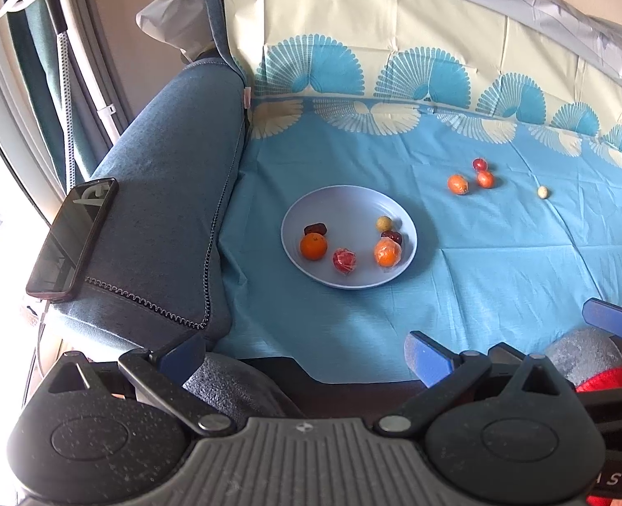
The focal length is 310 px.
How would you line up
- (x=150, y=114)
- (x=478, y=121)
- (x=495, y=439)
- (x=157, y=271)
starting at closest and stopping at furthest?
(x=495, y=439)
(x=157, y=271)
(x=150, y=114)
(x=478, y=121)

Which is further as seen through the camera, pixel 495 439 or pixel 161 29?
pixel 161 29

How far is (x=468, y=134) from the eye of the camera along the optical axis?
650 mm

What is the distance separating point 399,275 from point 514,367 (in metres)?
0.340

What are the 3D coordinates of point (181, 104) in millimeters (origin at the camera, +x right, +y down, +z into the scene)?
(-229, -264, 465)

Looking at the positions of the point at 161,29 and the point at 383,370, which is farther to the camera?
the point at 161,29

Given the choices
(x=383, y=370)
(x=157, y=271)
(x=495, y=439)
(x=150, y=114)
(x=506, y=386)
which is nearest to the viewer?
(x=495, y=439)

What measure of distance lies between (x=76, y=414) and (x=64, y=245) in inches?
11.20

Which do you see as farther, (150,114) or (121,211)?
(150,114)

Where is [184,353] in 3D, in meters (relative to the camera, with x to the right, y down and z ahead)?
(-0.051, 0.041, 0.112)

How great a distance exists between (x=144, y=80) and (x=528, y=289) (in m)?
1.179

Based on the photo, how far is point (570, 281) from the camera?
15.33 inches

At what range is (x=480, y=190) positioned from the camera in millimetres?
531

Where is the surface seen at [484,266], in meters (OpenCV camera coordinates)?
(0.270, 0.020, 0.423)

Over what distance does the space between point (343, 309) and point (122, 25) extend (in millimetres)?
1051

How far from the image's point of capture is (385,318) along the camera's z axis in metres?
0.378

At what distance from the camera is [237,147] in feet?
1.931

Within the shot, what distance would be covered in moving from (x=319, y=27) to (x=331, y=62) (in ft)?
0.315

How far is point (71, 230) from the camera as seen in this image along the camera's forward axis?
25.7cm

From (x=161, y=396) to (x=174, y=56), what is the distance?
103.5 centimetres

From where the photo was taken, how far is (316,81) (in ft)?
2.183

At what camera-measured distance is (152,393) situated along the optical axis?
0.068 metres

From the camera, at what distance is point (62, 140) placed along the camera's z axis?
64.3cm
